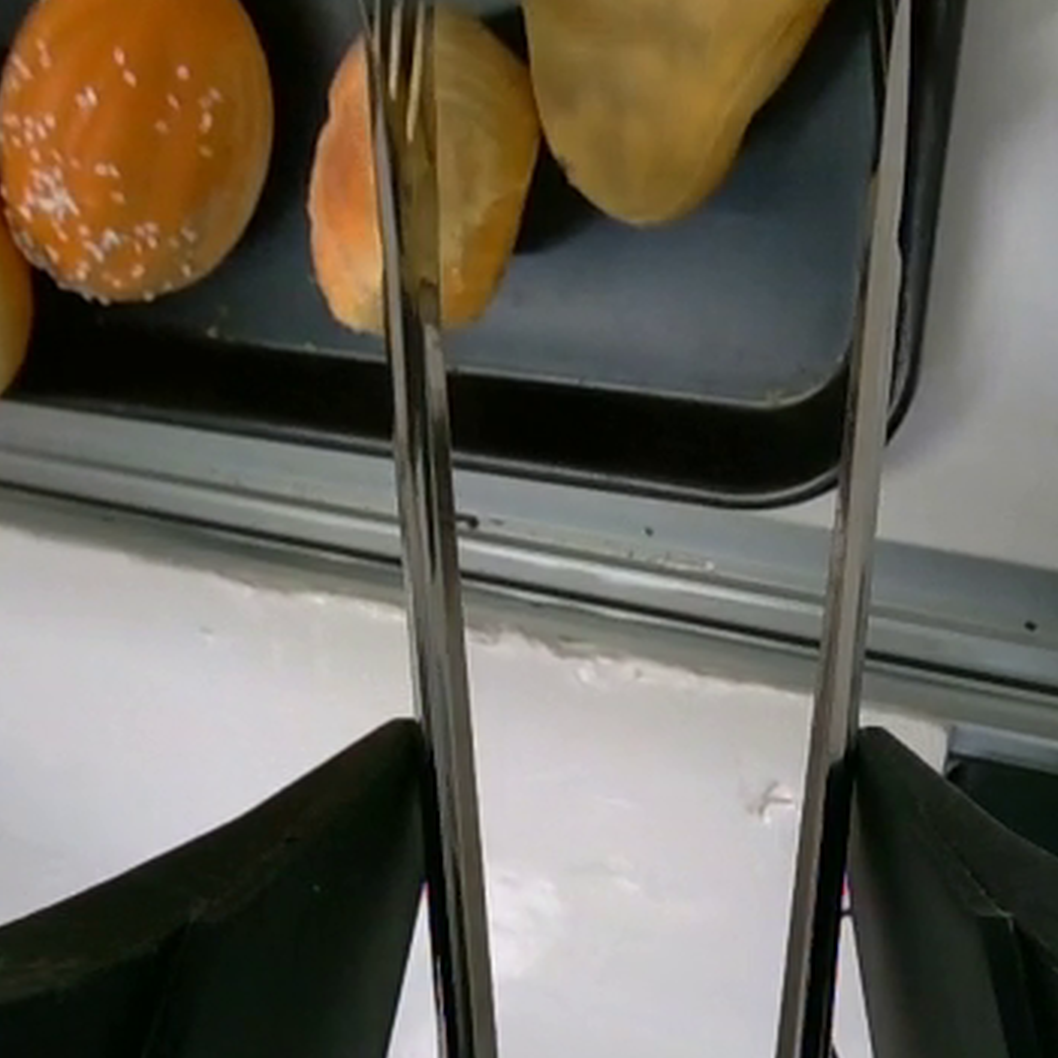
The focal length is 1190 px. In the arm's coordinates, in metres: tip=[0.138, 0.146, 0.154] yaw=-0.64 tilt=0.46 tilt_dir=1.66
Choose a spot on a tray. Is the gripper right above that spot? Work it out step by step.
Tray: at (658, 363)
Spot straight below the gripper: (858, 379)
Gap right in the picture: about -0.047 m
Gap up in the picture: about -0.002 m
Picture right, in the arm's axes = (cos(yaw), sin(yaw)) = (cos(-0.64), sin(-0.64)) = (0.802, -0.597)
Picture up, in the arm's axes = (-sin(yaw), cos(yaw)) = (0.597, 0.802)
Move = gap right * picture right + gap up * picture up = -0.047 * (0.802, -0.597) + (-0.002) * (0.597, 0.802) = (-0.039, 0.026) m
Goal = tip + move = (0.138, 0.146) + (-0.039, 0.026) = (0.099, 0.172) m
Length of the move = sqrt((-0.039)^2 + 0.026^2) = 0.047 m
Lined up (within 0.02 m)? 0.047 >= 0.02, so no
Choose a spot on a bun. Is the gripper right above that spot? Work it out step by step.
Bun: at (134, 91)
Spot straight below the gripper: (858, 379)
Gap right in the picture: about -0.145 m
Gap up in the picture: about 0.059 m
Picture right, in the arm's axes = (cos(yaw), sin(yaw)) = (cos(-0.64), sin(-0.64)) = (0.802, -0.597)
Picture up, in the arm's axes = (-sin(yaw), cos(yaw)) = (0.597, 0.802)
Move = gap right * picture right + gap up * picture up = -0.145 * (0.802, -0.597) + 0.059 * (0.597, 0.802) = (-0.081, 0.134) m
Goal = tip + move = (0.138, 0.146) + (-0.081, 0.134) = (0.057, 0.280) m
Length of the move = sqrt((-0.081)^2 + 0.134^2) = 0.157 m
Lined up (within 0.02 m)? 0.157 >= 0.02, so no
